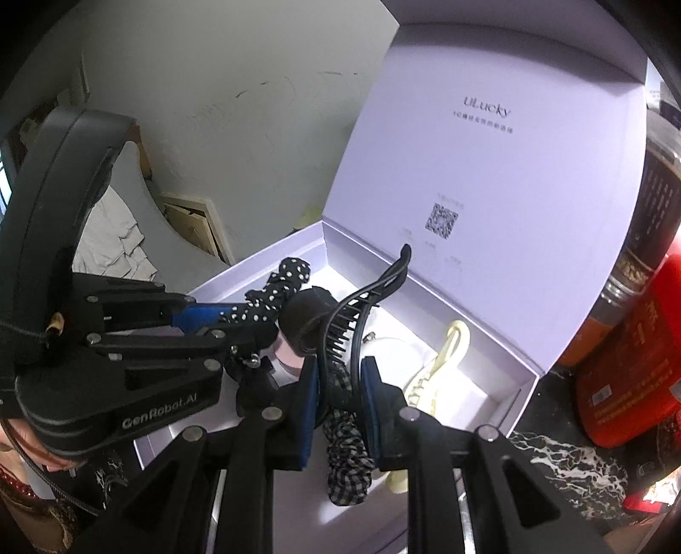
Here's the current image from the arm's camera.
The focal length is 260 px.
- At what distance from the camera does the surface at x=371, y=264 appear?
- 8 inches
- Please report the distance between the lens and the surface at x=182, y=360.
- 3 inches
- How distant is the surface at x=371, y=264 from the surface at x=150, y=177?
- 42 inches
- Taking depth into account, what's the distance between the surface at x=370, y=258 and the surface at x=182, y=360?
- 6 inches
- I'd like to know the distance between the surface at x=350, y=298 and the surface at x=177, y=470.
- 4 inches
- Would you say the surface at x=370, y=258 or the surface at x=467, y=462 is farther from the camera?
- the surface at x=370, y=258
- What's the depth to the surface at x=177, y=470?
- 2 inches
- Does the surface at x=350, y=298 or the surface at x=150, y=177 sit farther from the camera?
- the surface at x=150, y=177
